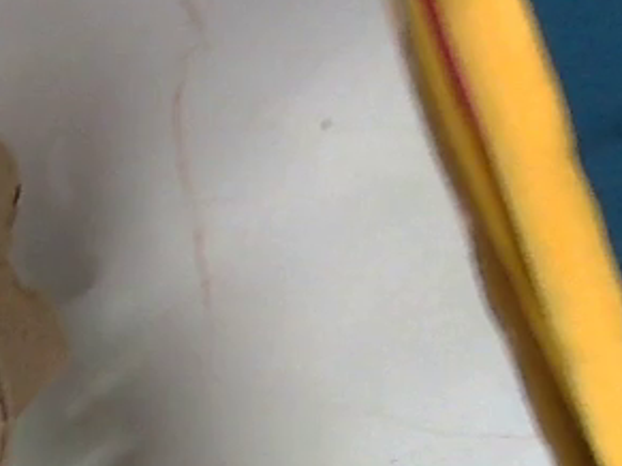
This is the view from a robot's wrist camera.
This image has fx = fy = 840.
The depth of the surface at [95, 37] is 231 millimeters.
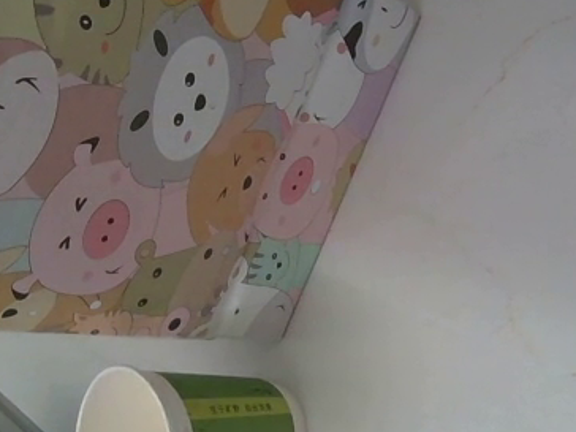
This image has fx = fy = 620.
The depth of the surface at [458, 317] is 310 millimeters.
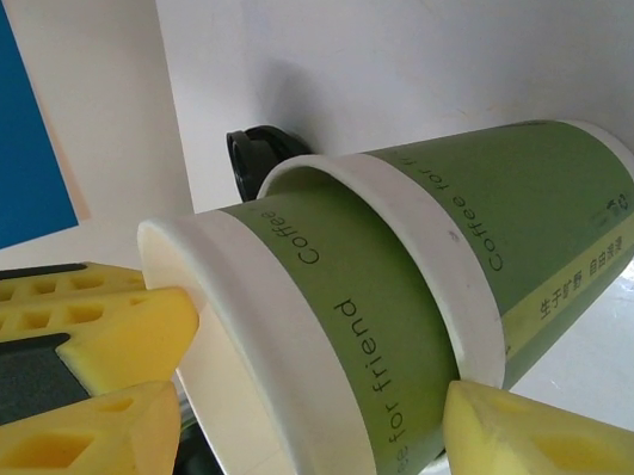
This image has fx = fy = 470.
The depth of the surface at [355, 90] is 256 millimeters.
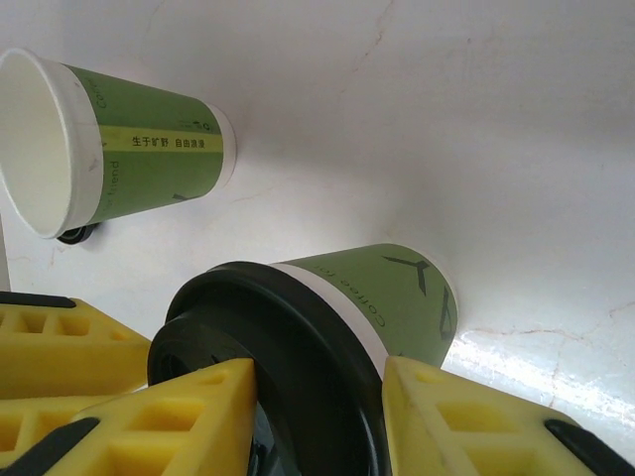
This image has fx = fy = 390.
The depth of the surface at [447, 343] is 172 millimeters.
